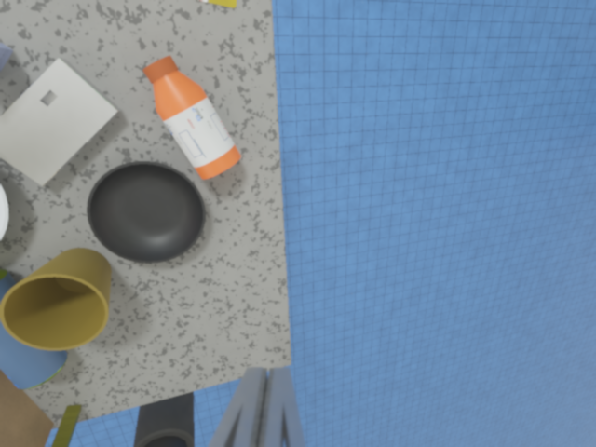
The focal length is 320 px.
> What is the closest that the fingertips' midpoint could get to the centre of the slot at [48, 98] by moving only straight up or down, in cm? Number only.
16
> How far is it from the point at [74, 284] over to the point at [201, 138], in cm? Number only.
24
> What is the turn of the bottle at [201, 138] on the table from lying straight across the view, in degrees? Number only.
64
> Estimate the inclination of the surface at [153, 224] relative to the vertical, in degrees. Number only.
90
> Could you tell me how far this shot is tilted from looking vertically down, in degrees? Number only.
28
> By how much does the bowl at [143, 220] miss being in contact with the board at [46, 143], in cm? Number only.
3
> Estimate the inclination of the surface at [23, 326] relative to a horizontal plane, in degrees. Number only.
81
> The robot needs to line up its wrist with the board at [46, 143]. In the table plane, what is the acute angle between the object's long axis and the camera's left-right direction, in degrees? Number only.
40
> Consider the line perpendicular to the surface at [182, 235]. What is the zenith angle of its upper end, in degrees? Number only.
43
